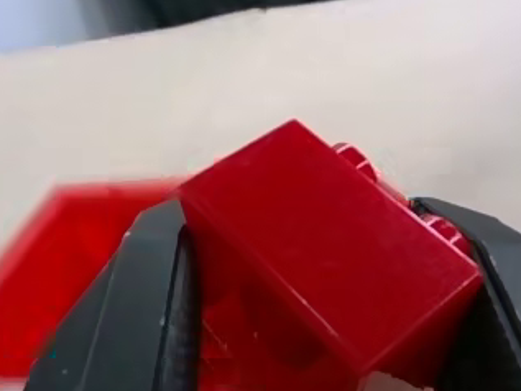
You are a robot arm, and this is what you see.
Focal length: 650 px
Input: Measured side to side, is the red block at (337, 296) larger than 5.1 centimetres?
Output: nope
